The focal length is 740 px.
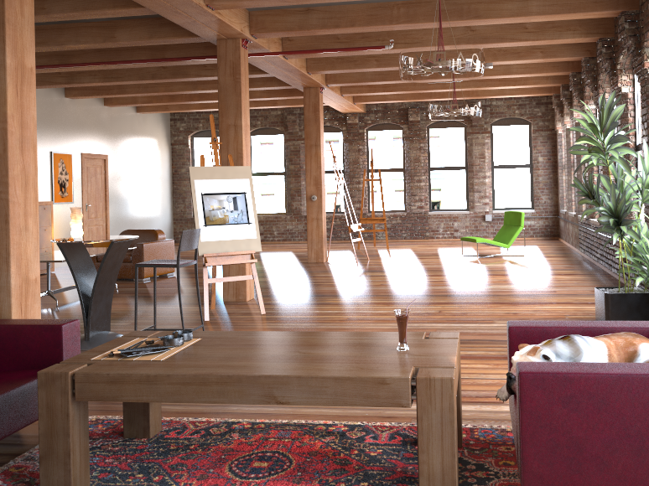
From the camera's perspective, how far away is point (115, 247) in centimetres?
642

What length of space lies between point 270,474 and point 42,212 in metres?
10.2

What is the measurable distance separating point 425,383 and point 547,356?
1.97 feet

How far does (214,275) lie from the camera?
8.23 m

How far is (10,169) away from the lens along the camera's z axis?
4388 millimetres

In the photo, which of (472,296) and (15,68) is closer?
(15,68)

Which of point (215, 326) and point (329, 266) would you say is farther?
point (329, 266)

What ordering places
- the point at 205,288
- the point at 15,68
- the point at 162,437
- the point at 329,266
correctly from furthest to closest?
the point at 329,266 → the point at 205,288 → the point at 15,68 → the point at 162,437

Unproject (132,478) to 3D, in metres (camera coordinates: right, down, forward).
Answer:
(-0.85, 1.05, 3.47)

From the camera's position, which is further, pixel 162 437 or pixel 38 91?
pixel 38 91

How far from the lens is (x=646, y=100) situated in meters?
7.71

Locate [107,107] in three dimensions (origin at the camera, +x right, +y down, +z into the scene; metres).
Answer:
(-4.49, -2.81, 15.43)

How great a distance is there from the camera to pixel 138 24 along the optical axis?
8.79m

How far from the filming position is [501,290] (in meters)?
9.04

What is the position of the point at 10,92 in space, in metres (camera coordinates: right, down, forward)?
(-1.84, -0.88, 4.37)

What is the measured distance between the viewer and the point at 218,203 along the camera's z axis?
7871mm

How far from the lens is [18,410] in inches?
148

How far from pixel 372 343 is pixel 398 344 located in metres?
0.19

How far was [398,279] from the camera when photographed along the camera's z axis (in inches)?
411

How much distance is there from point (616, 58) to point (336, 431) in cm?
699

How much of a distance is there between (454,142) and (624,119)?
835cm

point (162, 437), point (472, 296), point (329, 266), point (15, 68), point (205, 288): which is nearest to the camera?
point (162, 437)

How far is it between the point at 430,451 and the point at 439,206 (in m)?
14.9
